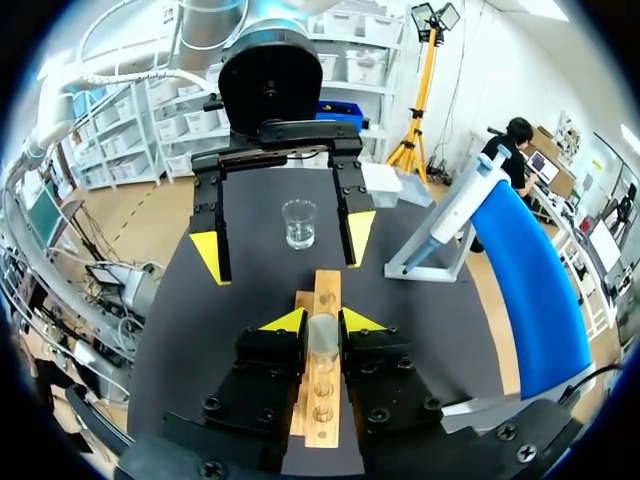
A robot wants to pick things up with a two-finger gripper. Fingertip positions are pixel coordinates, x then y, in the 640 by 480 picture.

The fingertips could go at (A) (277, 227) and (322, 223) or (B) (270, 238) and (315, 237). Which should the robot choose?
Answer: A

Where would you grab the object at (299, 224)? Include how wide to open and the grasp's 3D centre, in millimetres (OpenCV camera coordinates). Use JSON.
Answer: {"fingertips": [[278, 223], [321, 221]], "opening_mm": 83, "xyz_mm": [-48, -22, 414]}

